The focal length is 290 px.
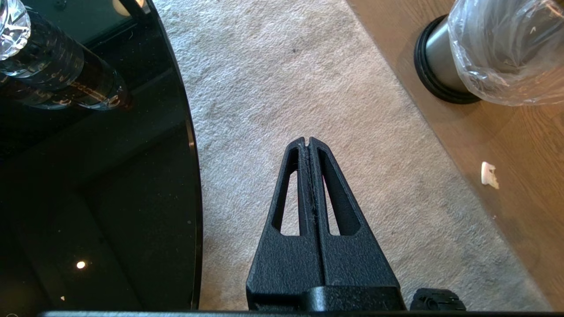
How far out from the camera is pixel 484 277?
65.3cm

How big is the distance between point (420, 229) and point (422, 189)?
0.305ft

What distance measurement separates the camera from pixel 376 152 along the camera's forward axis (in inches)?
26.70

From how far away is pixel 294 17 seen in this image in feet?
2.328

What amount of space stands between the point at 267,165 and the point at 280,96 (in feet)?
0.555

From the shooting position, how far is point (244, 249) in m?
0.645

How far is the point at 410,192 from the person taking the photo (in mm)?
670

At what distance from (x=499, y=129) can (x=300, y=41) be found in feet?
1.754

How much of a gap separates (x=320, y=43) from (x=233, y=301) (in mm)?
638

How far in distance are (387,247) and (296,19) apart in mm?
590

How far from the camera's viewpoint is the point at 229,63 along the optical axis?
0.693 metres

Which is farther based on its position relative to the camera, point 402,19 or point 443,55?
point 402,19

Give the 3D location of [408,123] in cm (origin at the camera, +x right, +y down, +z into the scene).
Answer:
(30.4, -10.2, 68.8)

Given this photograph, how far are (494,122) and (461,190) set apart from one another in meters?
0.194

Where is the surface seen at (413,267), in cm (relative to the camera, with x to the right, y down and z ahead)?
(30.0, 23.4, 65.2)

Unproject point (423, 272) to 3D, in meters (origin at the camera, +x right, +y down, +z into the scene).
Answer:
(0.321, 0.244, 0.651)

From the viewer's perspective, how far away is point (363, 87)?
0.695 meters

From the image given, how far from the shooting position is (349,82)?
2.281 feet

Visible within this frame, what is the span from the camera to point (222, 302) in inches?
24.86
